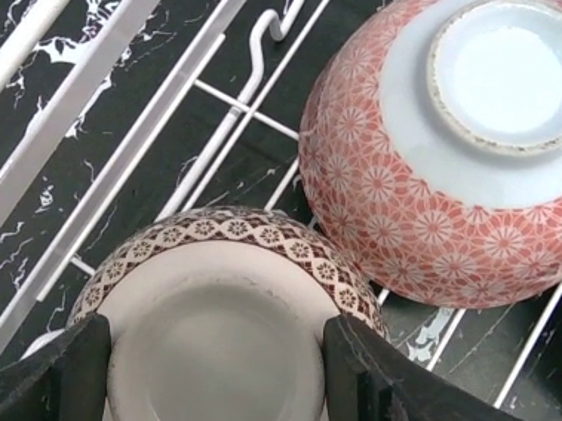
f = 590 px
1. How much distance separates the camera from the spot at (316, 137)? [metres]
0.201
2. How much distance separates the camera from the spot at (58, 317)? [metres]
0.251
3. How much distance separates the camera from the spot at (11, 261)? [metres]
0.258
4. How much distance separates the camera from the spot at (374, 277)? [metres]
0.203
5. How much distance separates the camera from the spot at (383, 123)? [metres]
0.176
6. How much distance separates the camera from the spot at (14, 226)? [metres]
0.262
